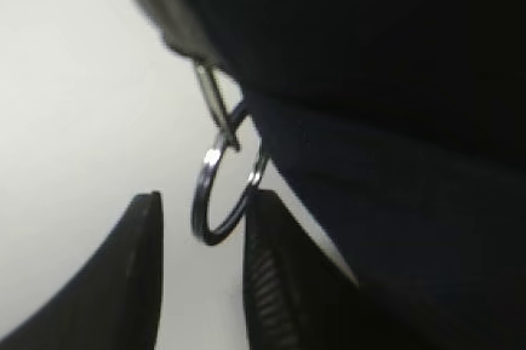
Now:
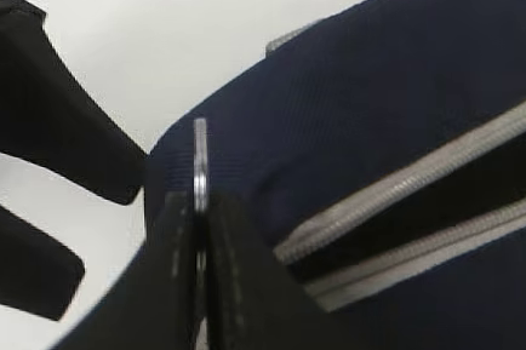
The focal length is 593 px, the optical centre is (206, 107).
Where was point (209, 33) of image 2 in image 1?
out of view
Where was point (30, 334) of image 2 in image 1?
out of view
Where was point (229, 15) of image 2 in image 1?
out of view
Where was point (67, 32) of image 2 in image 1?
out of view
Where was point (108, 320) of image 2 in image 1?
on the gripper
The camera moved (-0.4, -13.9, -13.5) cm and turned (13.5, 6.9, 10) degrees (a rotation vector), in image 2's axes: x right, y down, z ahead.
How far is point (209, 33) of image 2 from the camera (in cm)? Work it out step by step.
In image 1: out of view, so can't triangulate
Depth ≈ 57.2 cm
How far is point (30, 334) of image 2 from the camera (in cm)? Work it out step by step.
In image 1: out of view, so can't triangulate
Depth ≈ 40.3 cm
